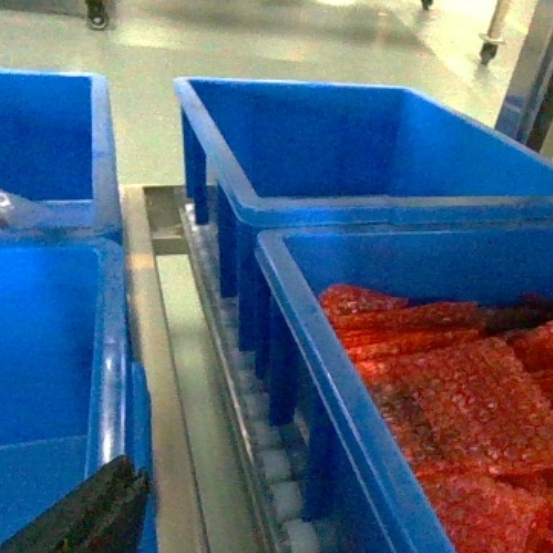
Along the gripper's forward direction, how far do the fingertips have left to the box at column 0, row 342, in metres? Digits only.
0.265
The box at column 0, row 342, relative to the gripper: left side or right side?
left
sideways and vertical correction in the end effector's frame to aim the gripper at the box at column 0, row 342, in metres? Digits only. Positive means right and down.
(-0.238, 0.132)
